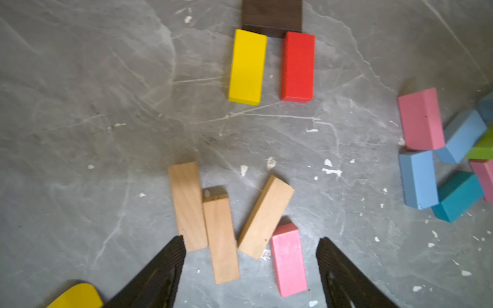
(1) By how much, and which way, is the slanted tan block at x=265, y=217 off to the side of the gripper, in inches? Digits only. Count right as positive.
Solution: 0.7
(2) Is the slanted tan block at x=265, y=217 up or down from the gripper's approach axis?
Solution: down
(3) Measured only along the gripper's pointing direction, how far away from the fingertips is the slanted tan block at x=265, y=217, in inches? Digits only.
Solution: 2.4
